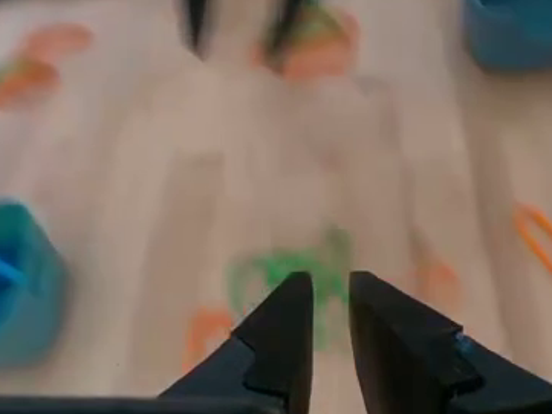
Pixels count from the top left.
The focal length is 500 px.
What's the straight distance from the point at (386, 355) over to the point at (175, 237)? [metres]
~0.302 metres
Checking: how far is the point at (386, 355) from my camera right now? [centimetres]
7.8 centimetres.
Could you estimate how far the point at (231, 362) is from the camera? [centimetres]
Somewhere near 6.5 centimetres.
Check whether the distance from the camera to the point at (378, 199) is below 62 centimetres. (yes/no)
yes
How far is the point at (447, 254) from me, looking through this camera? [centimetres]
Maybe 32.1 centimetres.
